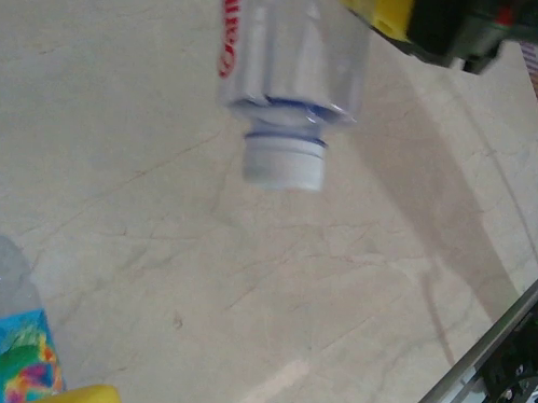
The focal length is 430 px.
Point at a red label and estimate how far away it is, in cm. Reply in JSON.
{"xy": [231, 61], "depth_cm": 15.1}
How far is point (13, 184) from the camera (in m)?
0.214
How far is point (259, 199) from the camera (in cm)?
30.3
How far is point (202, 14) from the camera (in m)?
0.294
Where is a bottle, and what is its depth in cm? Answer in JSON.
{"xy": [295, 46], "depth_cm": 14.9}
